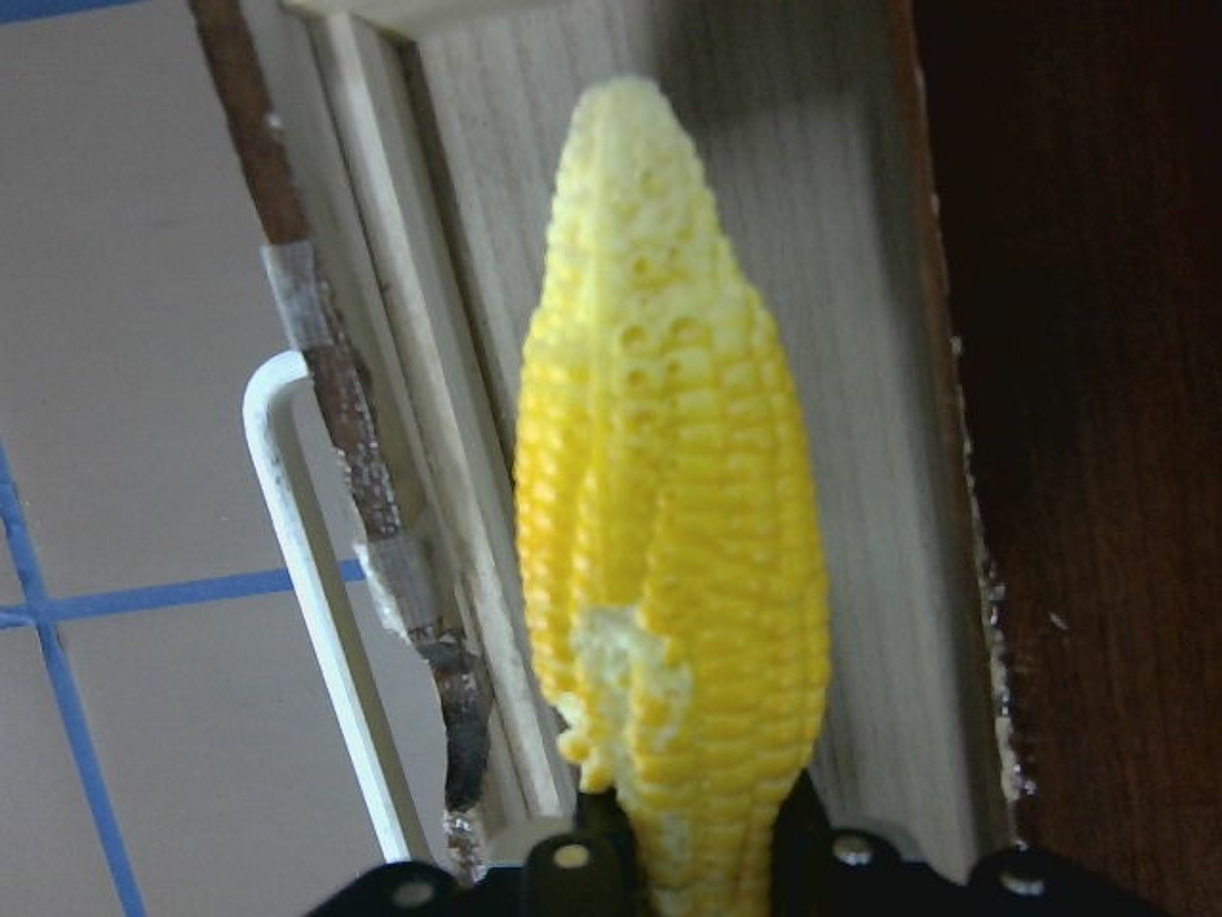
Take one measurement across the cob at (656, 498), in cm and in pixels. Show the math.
Physical size ~ 4.2 cm
Opposite edges: (515, 502), (815, 495)
Apparent size = sqrt((815 - 515)**2 + (502 - 495)**2) = 300 px
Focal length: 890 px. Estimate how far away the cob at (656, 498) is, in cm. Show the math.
Depth = focal length * physical size / apparent size = 890 * 4.2 / 300 = 12.5 cm
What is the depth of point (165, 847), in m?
0.421
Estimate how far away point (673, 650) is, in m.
0.118
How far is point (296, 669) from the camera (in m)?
0.400
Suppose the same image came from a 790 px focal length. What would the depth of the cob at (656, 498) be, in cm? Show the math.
Depth = focal length * physical size / apparent size = 790 * 4.2 / 300 = 11.1 cm
